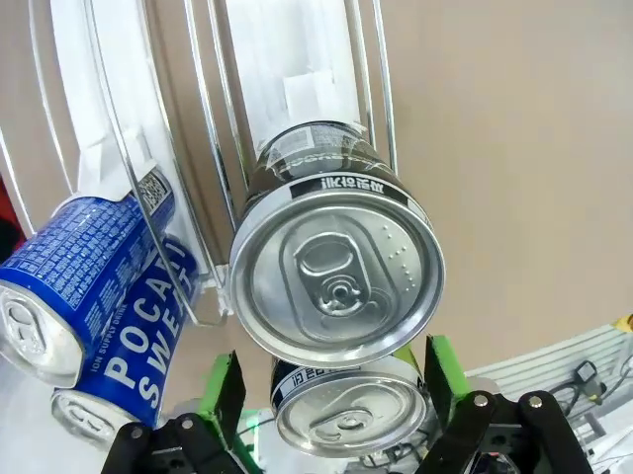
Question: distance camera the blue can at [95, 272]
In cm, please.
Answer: 11.8 centimetres

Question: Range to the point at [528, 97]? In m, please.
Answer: 0.203 metres

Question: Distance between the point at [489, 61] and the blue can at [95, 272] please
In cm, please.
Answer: 24.5 centimetres

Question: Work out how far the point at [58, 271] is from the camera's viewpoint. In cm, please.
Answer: 10.2 centimetres

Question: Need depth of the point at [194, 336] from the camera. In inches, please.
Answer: 11.2 inches

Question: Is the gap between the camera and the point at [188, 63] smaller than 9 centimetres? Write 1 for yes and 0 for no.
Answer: 0

